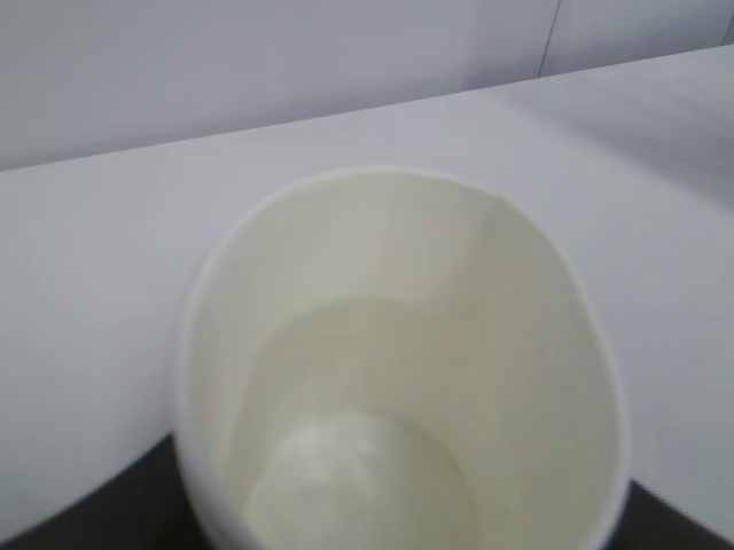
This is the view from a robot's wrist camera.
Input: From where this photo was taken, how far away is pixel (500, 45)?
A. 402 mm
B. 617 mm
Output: A. 402 mm
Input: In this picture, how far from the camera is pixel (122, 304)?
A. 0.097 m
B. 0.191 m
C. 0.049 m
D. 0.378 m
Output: B. 0.191 m
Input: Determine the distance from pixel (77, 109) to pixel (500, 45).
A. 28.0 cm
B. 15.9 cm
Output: A. 28.0 cm
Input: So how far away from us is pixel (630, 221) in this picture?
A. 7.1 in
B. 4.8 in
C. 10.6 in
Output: C. 10.6 in
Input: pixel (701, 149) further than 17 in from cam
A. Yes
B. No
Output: B. No
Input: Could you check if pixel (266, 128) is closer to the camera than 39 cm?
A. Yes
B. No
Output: A. Yes
